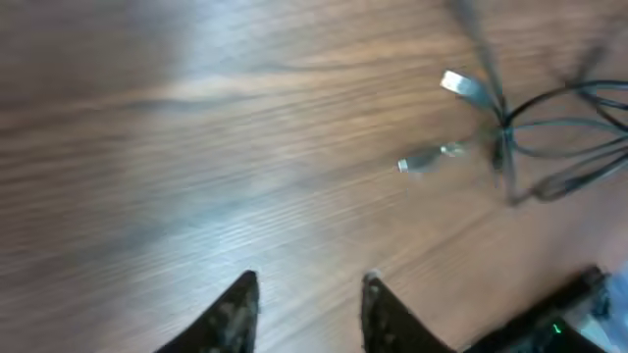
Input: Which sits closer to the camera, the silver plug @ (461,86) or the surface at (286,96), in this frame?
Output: The surface at (286,96)
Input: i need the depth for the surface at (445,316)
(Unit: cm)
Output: 34.8cm
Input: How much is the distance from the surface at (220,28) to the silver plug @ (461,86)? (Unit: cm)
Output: 17.5cm
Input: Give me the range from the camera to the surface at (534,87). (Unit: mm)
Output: 271mm
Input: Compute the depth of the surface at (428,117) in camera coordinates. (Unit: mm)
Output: 233mm
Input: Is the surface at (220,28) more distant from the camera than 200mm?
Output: Nope
